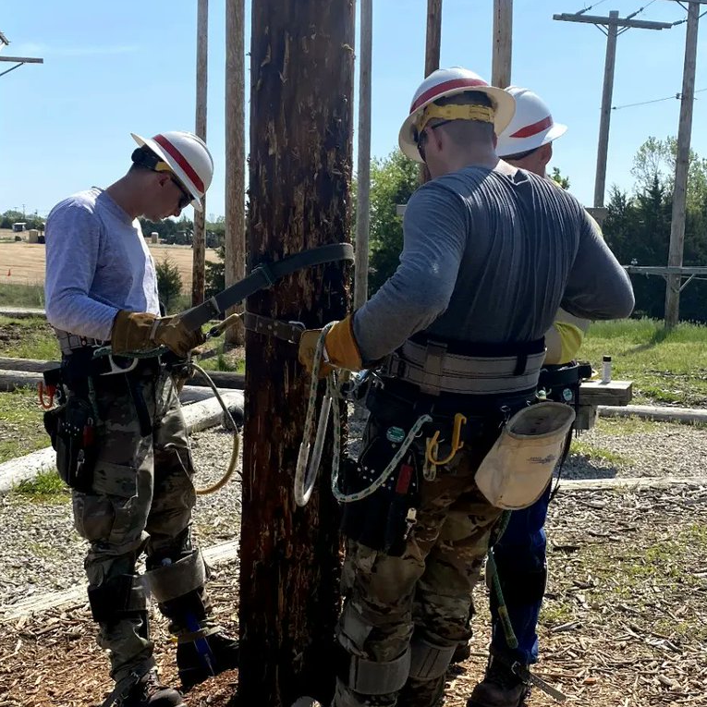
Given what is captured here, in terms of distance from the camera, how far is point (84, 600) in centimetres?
454

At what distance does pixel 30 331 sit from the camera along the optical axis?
59.7 ft

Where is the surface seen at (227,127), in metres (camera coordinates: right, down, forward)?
(-1.76, -3.16, 14.09)

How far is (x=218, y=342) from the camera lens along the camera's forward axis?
53.1 ft

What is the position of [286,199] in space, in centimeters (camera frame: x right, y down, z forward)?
(-21, -49, 317)

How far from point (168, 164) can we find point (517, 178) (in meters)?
1.28

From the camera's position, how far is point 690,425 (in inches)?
389

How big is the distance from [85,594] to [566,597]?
7.37ft

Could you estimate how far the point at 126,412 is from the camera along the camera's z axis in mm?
3430

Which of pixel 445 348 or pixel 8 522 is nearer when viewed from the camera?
pixel 445 348

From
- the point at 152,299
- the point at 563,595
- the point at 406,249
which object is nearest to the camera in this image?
the point at 406,249

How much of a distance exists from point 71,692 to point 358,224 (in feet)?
45.2

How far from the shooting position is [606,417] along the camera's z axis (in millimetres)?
10249

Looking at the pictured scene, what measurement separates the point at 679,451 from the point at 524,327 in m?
6.22

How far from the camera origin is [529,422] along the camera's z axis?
282cm

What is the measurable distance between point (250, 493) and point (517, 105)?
1.73 metres

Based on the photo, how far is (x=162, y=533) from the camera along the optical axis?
3.72 metres

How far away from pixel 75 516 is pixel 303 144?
1469 millimetres

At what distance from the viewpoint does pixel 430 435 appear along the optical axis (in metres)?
2.83

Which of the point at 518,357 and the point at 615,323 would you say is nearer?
the point at 518,357

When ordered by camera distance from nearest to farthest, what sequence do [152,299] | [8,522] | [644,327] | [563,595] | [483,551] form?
[483,551] < [152,299] < [563,595] < [8,522] < [644,327]

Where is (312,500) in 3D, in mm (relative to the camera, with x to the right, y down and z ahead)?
(-134, 486, 3292)

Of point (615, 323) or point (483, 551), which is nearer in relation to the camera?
point (483, 551)
